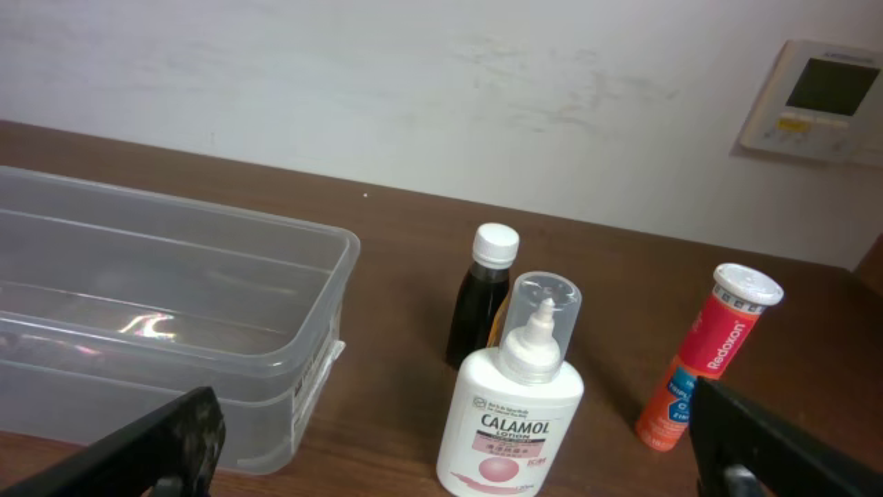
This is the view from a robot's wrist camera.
The container located at (173, 294) lands on which side, left or right, if the image is flipped top-to-bottom?
=> left
Want the container located at (173, 294) farther from the image centre? Push it from which side, left or right?
=> right
